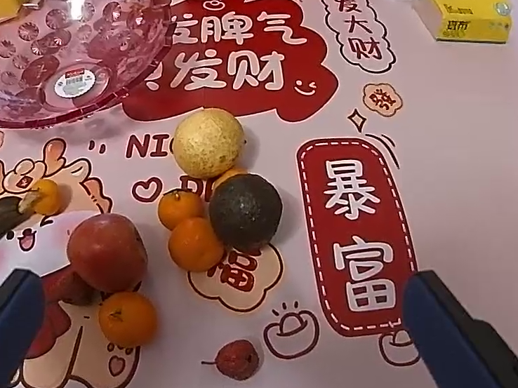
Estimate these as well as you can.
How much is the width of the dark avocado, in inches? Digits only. 2.2
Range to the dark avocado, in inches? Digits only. 12.2
